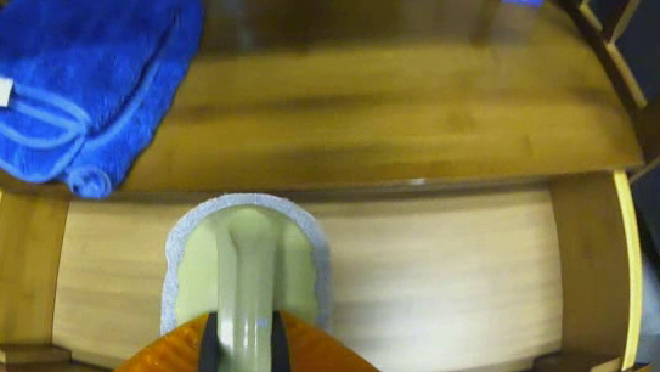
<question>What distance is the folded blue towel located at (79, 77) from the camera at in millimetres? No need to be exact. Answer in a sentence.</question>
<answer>Relative to the camera, the folded blue towel located at (79, 77) sits at a depth of 211 mm.</answer>
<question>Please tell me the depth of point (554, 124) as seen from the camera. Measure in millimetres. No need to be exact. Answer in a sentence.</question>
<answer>Point (554, 124) lies at roughly 242 mm from the camera.</answer>
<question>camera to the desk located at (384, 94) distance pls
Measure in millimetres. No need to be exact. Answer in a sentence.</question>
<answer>The desk located at (384, 94) lies at roughly 258 mm from the camera.</answer>
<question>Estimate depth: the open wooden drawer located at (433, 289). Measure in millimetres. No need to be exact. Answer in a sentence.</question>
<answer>The open wooden drawer located at (433, 289) sits 327 mm from the camera.</answer>
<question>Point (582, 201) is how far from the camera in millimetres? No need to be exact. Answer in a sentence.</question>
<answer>Along the camera's viewing axis, point (582, 201) is 282 mm out.</answer>
